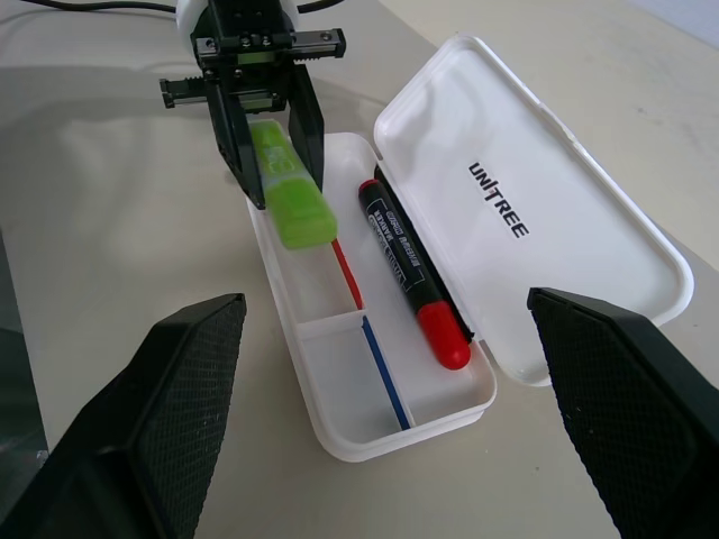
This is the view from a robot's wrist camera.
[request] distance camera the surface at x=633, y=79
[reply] Looks like 46.3 cm.
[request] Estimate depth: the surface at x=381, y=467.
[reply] 19.4 cm or so.
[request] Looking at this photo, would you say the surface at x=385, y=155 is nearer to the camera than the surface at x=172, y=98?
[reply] no
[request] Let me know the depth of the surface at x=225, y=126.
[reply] It's 21.6 cm away.
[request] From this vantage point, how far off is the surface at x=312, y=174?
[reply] It's 23.2 cm away.
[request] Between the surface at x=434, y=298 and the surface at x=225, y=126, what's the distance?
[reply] 13.7 cm
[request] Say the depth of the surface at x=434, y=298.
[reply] Roughly 23.4 cm from the viewpoint.
